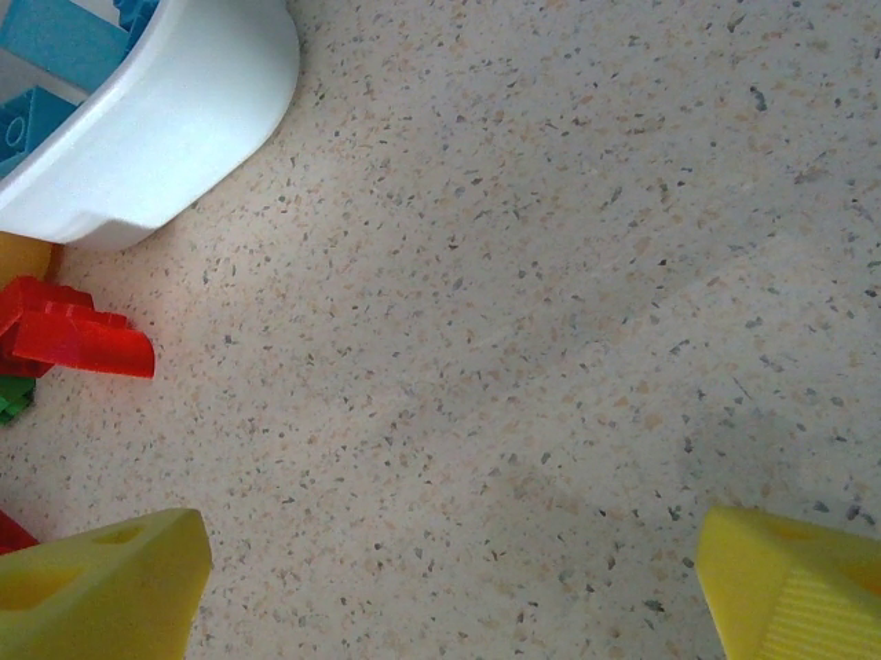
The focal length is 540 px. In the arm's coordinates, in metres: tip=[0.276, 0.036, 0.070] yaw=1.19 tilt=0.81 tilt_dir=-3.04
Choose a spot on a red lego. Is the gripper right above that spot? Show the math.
Red lego: at (52, 326)
Where the gripper would land: (547, 509)
Error right in the picture ≈ -0.185 m
Error up in the picture ≈ 0.066 m
Picture right, in the arm's axes = (cos(yaw), sin(yaw)) = (cos(1.19), sin(1.19)) = (0.372, 0.928)
Picture up, in the arm's axes = (-sin(yaw), cos(yaw)) = (-0.928, 0.372)
Move = error right × picture right + error up × picture up = -0.185 × (0.372, 0.928) + 0.066 × (-0.928, 0.372) = (-0.130, -0.147) m
Target = tip + move = (0.276, 0.036) + (-0.130, -0.147) = (0.146, -0.111) m
Length of the move = √((-0.130)² + (-0.147)²) = 0.196 m
Lined up (within 0.02 m)? 0.196 ≥ 0.02, so no
